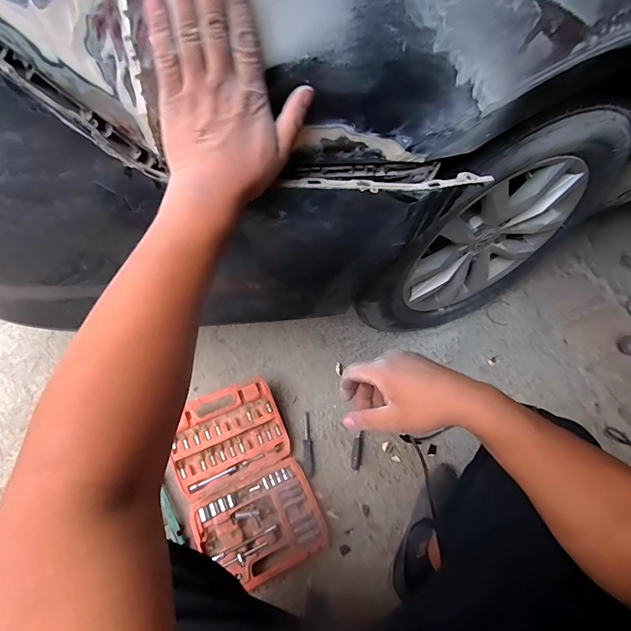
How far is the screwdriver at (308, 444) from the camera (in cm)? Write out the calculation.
Opposite edges: (306, 412), (309, 477)
Actual size across the view ≈ 15.7 cm
Size in pixels = √((309 - 306)² + (477 - 412)²) = 65 px
Focal length ≈ 390 px
Distance from the camera = focal length × actual size / size in pixels = 390 × 15.7 / 65 = 94.2 cm
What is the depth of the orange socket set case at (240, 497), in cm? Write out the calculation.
Opposite edges: (202, 396), (278, 575)
Actual size across the view ≈ 41.8 cm
Size in pixels = √((278 - 202)² + (575 - 396)²) = 194 px
Distance from the camera = focal length × actual size / size in pixels = 390 × 41.8 / 194 = 84.0 cm
